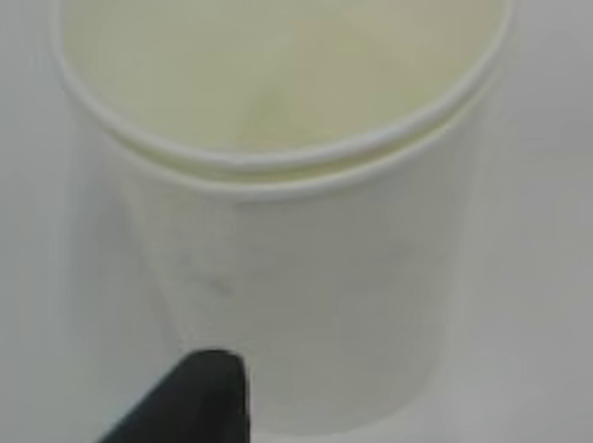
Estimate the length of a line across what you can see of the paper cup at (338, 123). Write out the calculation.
Physical size: about 6.2 cm
Endpoints: (131, 217), (502, 49)
Size in the image = sqrt((502 - 131)^2 + (217 - 49)^2) = 407 px
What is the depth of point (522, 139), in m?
0.274
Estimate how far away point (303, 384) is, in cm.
20.5
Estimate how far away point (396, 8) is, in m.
0.212
